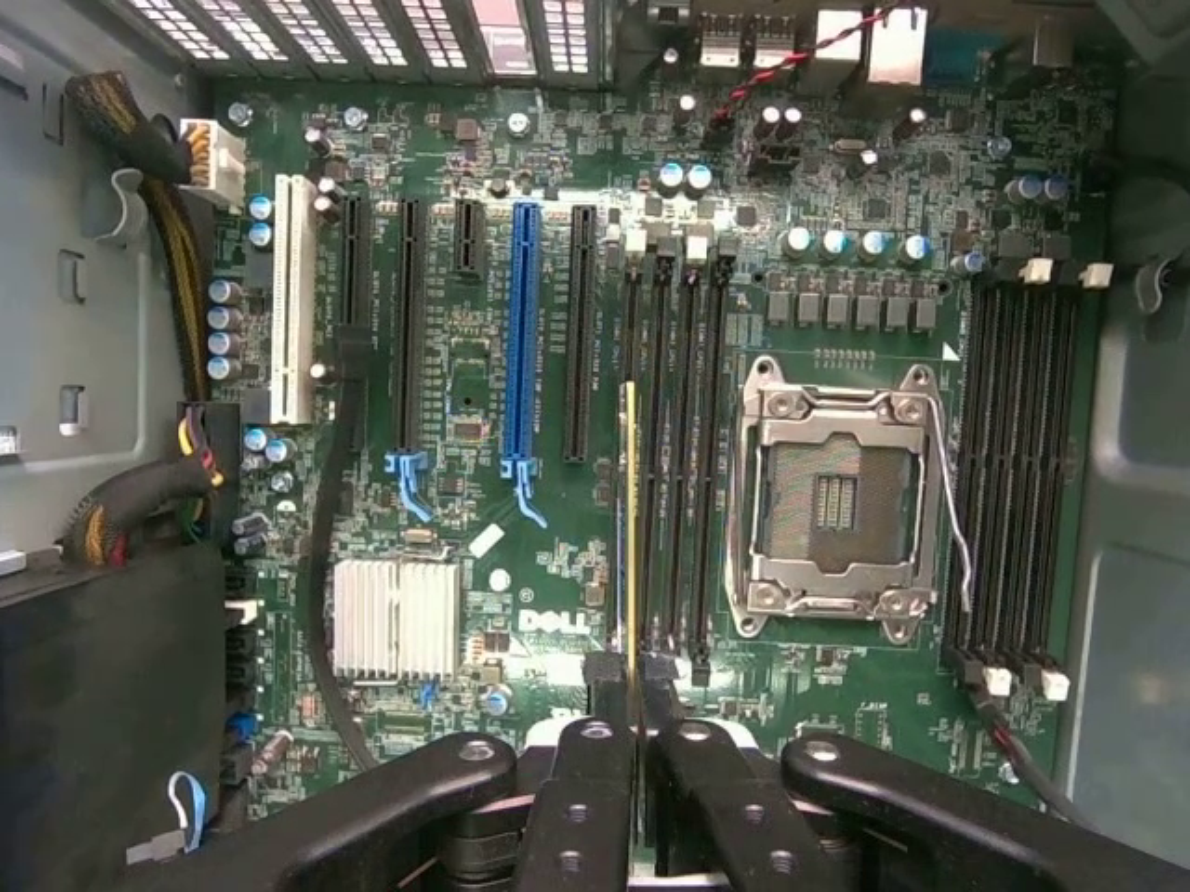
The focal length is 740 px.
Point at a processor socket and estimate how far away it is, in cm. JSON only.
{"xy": [837, 474], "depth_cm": 26.4}
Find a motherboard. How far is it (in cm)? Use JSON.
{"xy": [733, 301], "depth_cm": 26.3}
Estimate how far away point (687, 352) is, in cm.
26.3
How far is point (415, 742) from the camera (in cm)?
27.7
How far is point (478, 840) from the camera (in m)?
0.095
